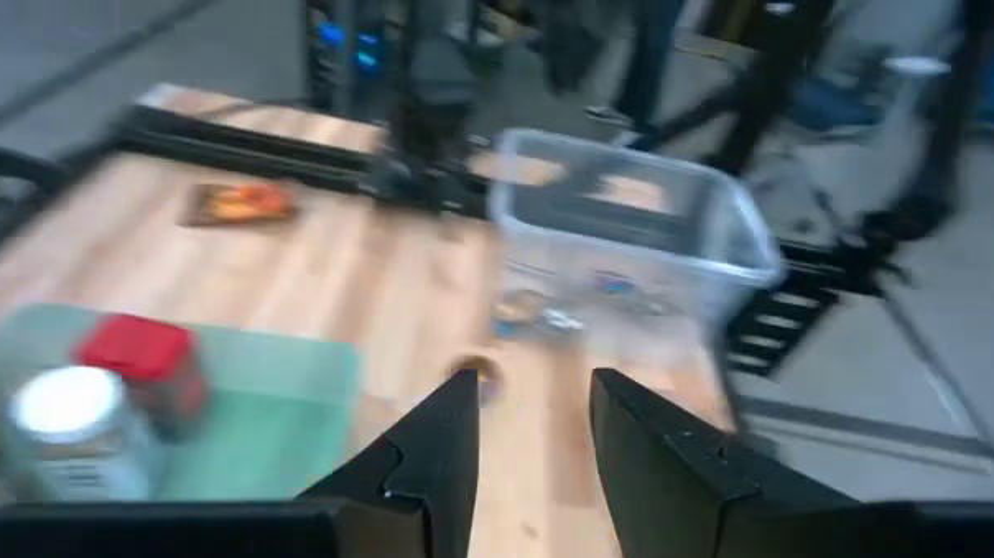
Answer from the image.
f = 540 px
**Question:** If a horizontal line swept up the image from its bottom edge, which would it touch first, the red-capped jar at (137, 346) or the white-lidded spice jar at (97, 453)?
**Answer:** The white-lidded spice jar.

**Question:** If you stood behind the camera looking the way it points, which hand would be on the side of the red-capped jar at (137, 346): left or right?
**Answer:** Left.

